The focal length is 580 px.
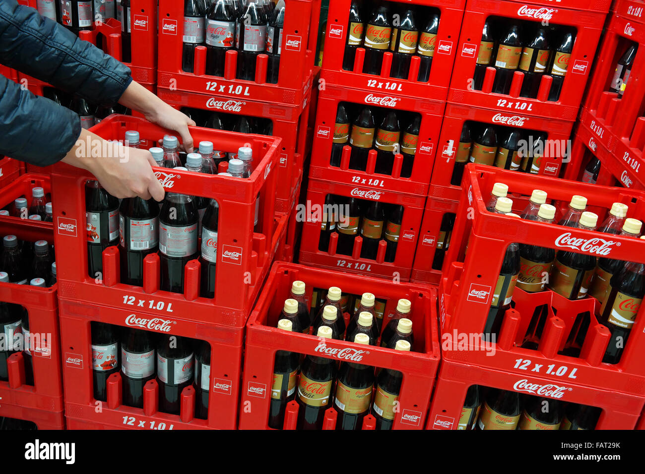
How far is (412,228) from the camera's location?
3.27m

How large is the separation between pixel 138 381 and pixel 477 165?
1.51 m

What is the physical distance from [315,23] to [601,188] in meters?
1.60

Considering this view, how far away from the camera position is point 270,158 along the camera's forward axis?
2.02 m

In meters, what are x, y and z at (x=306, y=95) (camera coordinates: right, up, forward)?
(-0.08, 0.72, 2.94)

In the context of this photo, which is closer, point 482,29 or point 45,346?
point 45,346

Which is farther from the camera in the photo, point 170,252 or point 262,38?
point 262,38

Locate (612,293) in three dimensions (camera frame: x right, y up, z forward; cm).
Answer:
(94, -18, 189)

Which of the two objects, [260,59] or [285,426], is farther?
[260,59]

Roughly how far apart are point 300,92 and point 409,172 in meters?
0.90

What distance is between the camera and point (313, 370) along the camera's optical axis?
81.2 inches

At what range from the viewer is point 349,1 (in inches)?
113

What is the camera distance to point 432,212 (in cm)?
321

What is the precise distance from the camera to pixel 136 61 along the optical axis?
8.54ft

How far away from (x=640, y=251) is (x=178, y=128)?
1595 millimetres

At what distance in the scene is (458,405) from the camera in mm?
1993

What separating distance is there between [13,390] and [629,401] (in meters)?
2.17

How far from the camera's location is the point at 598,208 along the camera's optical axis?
2.42 meters

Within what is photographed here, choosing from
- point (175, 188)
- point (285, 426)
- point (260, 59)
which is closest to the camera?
point (175, 188)

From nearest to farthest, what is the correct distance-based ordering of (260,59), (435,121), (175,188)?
(175,188), (260,59), (435,121)

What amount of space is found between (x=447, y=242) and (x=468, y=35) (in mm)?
1178

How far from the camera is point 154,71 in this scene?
2.63 meters
